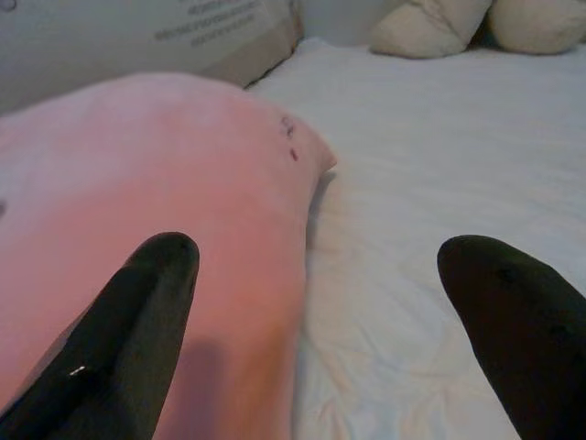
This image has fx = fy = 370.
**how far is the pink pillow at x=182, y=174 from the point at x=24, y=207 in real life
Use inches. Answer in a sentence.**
Measured in 3D, the distance from the point at x=24, y=207 to the pink pillow at x=182, y=174 is 3.0 in.

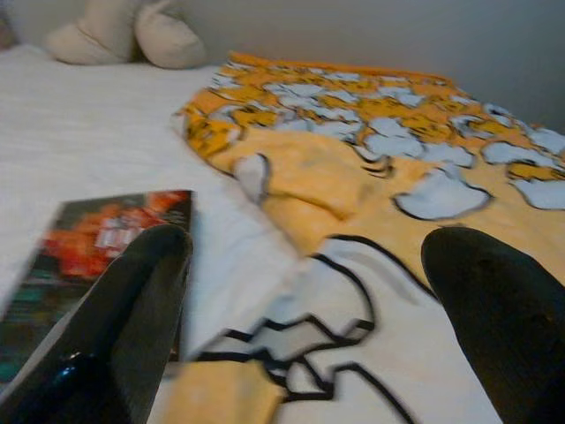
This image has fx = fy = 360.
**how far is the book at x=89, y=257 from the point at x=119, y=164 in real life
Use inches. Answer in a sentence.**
Measured in 3D, the distance from the point at x=119, y=164 to the book at x=89, y=257 is 9.0 in.

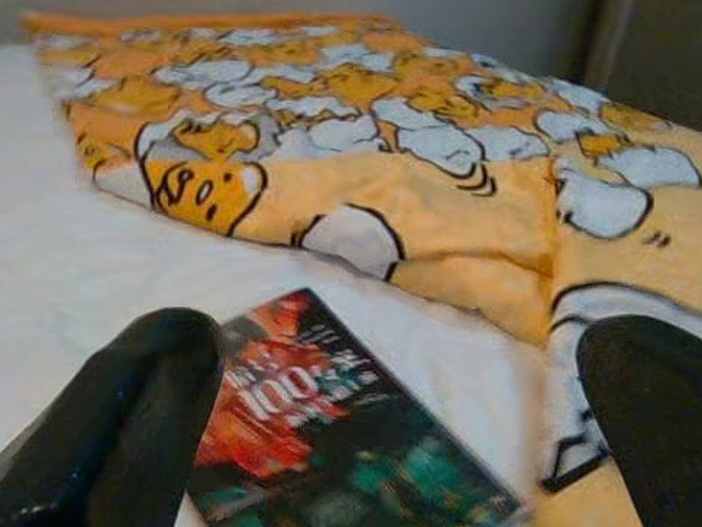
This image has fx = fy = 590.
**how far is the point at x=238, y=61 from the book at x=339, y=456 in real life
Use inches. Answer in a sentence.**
Measured in 3D, the distance from the book at x=339, y=456 to the point at x=238, y=61 is 32.0 in.

